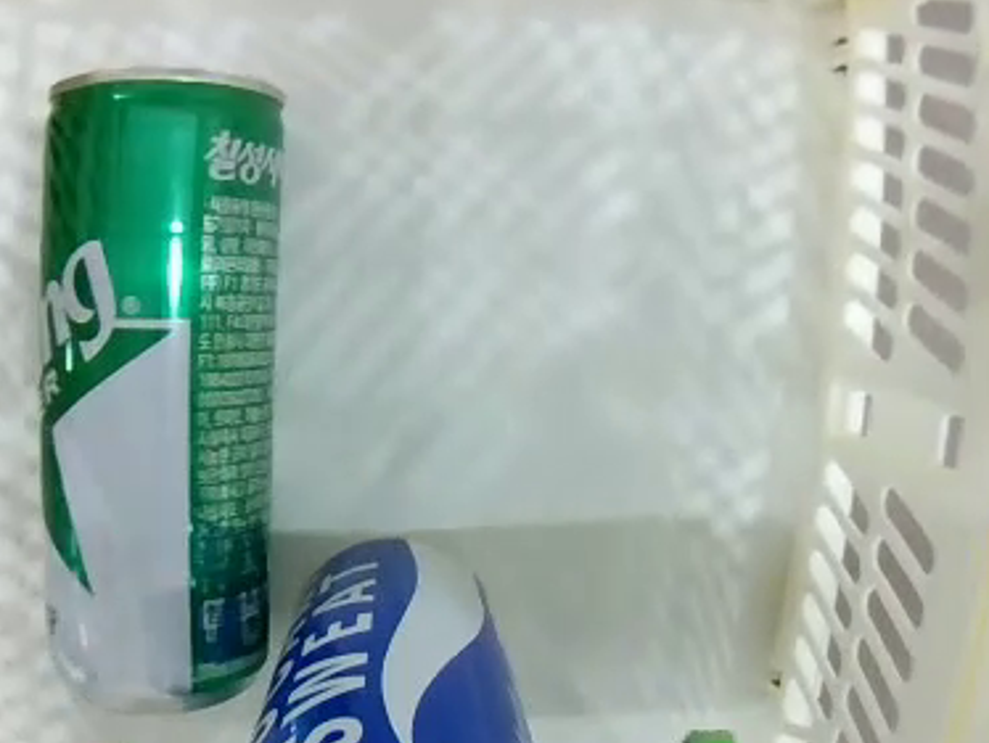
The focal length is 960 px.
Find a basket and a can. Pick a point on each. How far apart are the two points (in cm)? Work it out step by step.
Basket: pixel (770, 260), depth ≈ 22.4 cm
Can: pixel (165, 167), depth ≈ 17.4 cm
Gap in the image plane ≈ 13.8 cm
Depth gap = 22.4 - 17.4 = 5.0 cm
Distance = √(gap in the image plane² + depth gap²) = √(13.8² + 5.0²) = 14.7 cm
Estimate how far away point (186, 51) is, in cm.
21.3
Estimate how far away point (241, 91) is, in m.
0.18
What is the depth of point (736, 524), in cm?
23.9
